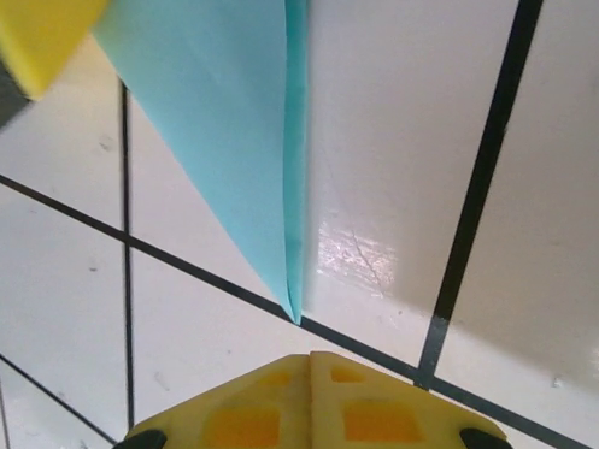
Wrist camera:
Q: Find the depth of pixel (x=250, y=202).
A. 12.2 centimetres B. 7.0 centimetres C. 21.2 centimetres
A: A
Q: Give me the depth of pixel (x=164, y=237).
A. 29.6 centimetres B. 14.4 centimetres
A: B
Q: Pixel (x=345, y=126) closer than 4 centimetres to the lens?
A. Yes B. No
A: B
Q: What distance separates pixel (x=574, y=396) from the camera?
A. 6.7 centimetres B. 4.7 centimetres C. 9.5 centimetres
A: C
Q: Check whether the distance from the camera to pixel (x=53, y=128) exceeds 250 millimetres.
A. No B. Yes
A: A
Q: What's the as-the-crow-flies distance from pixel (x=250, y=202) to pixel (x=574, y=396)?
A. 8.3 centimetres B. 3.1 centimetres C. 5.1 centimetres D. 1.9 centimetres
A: A
